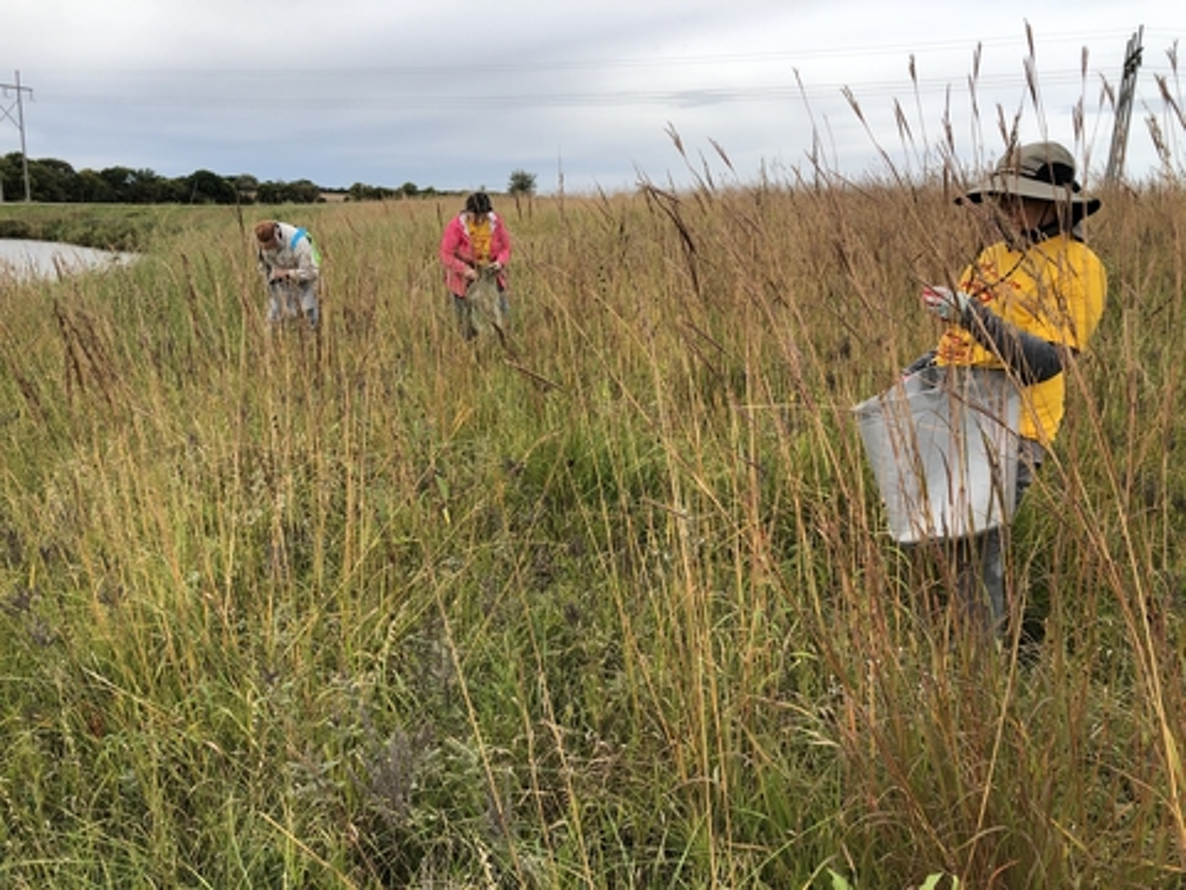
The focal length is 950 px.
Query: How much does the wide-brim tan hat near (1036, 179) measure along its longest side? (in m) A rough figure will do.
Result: 0.3
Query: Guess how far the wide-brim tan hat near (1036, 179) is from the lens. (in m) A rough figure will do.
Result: 2.7
